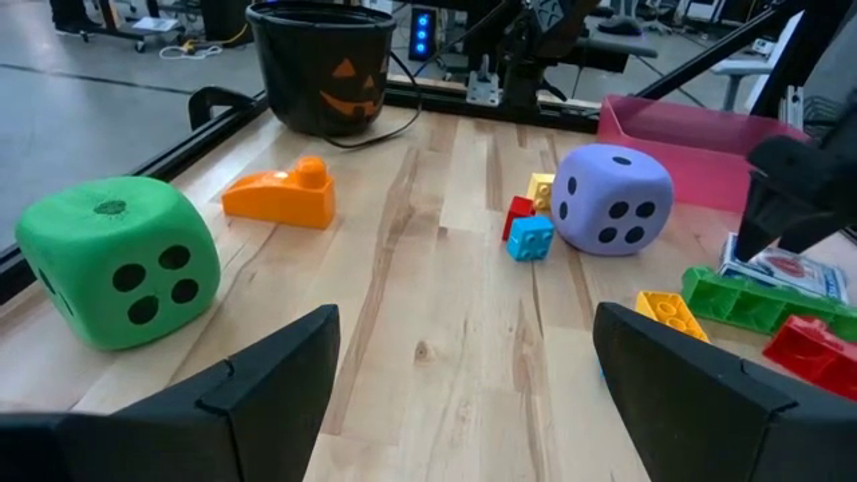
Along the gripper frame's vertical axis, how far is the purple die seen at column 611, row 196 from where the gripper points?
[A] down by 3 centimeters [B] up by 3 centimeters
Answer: [A]
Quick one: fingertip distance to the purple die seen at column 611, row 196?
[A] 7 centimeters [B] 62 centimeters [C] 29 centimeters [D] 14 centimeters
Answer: [C]
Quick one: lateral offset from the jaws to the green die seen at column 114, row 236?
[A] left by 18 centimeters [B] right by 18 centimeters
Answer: [A]
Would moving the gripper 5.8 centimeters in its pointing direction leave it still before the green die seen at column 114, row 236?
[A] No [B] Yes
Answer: [B]
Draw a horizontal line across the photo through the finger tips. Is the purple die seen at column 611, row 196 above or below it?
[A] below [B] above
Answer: [B]
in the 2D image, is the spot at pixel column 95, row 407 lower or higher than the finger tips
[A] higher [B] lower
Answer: [B]
